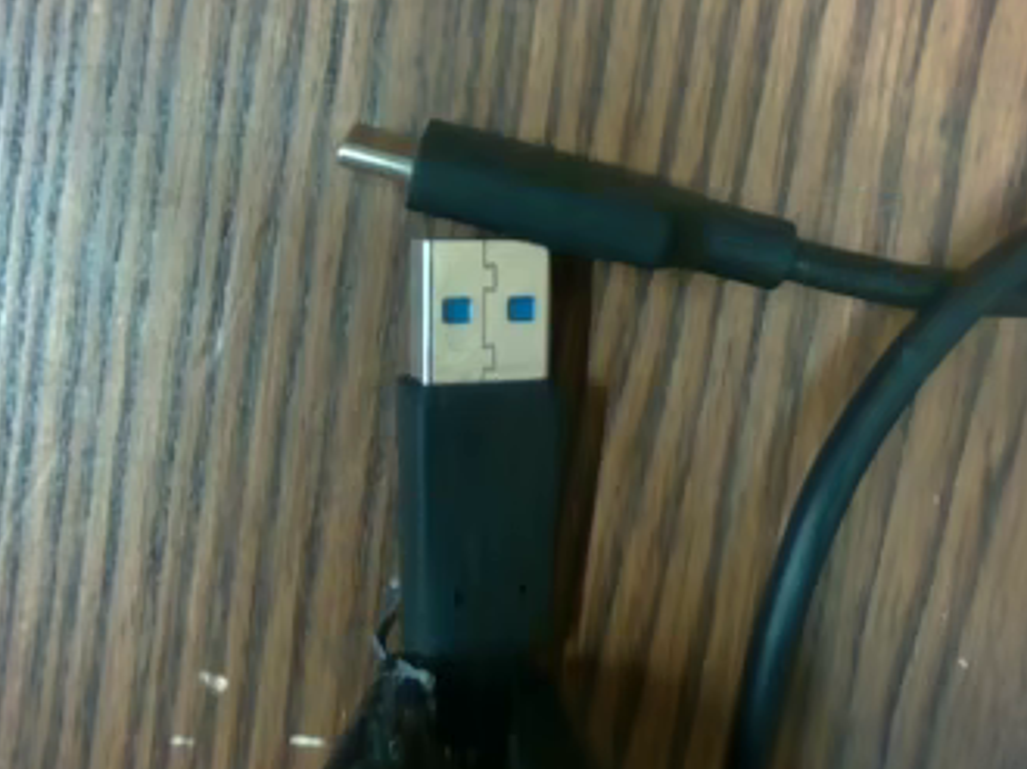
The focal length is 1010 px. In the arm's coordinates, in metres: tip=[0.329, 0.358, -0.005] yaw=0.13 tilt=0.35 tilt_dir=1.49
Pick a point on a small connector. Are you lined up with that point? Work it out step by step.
Small connector: at (480, 300)
Where the gripper would land: (489, 689)
Offset right in the picture ≈ -0.002 m
Offset up in the picture ≈ 0.039 m
Picture right, in the arm's axes = (cos(yaw), sin(yaw)) = (cos(0.13), sin(0.13)) = (0.992, 0.130)
Picture up, in the arm's axes = (-sin(yaw), cos(yaw)) = (-0.130, 0.992)
Move = offset right × picture right + offset up × picture up = -0.002 × (0.992, 0.130) + 0.039 × (-0.130, 0.992) = (-0.007, 0.038) m
Goal = tip + move = (0.329, 0.358) + (-0.007, 0.038) = (0.322, 0.396) m
Length of the move = √((-0.007)² + 0.038²) = 0.039 m
Lined up (within 0.02 m)? 0.039 ≥ 0.02, so no
